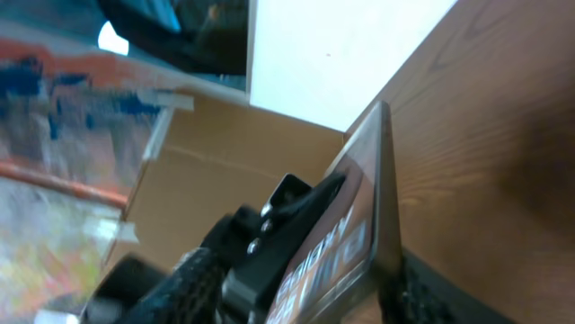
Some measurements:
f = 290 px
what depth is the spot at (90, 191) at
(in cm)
83.9 cm from the camera.
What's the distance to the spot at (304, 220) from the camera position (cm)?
Roughly 14.6 cm from the viewpoint.
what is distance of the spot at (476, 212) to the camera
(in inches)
I'd say 12.6 in.
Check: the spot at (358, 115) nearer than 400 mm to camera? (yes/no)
No
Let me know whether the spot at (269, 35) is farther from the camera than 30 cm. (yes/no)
Yes
